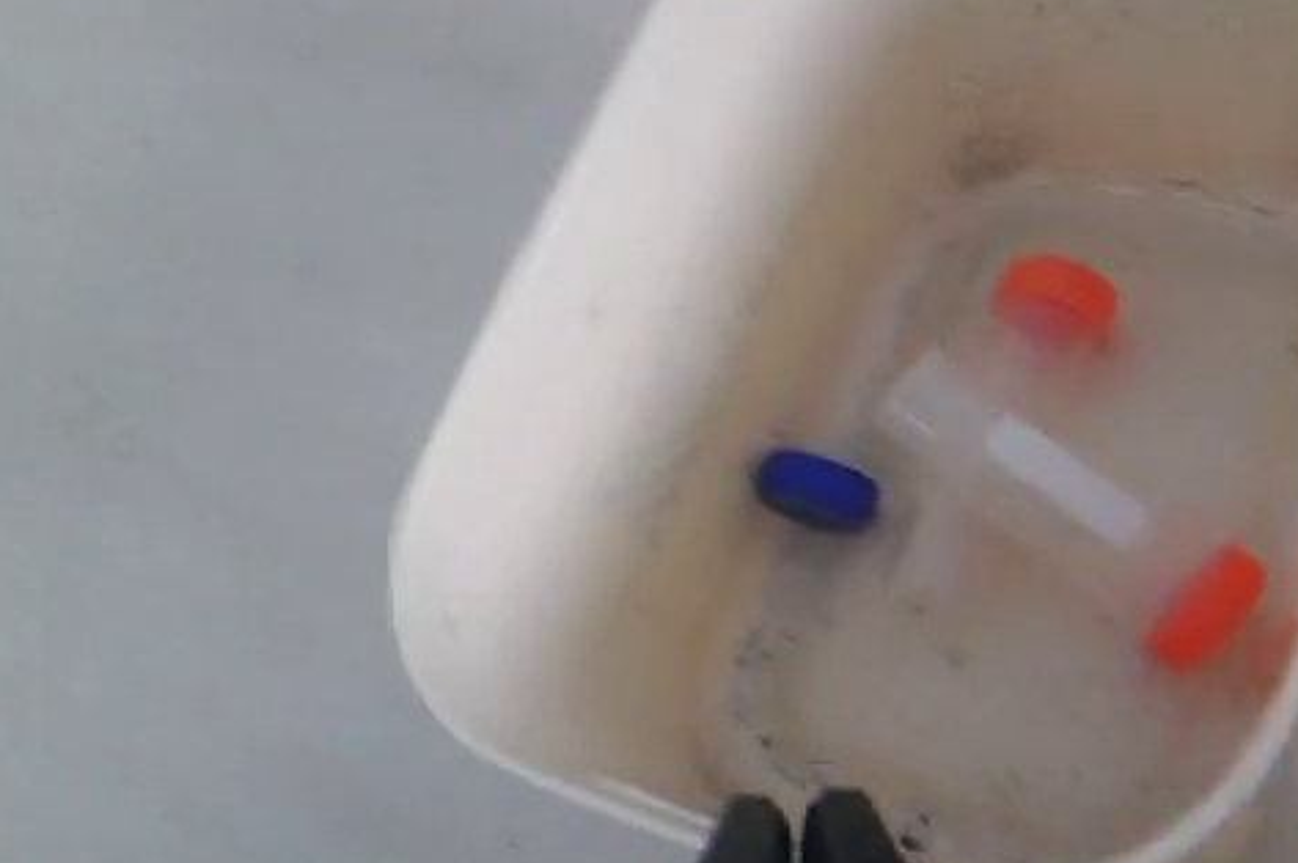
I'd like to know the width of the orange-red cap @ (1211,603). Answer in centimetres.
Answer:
Around 1.7 cm.
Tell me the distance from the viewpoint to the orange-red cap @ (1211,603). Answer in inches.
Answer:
Around 13.4 in.
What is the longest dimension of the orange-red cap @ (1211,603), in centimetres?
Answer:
Around 3.5 cm.
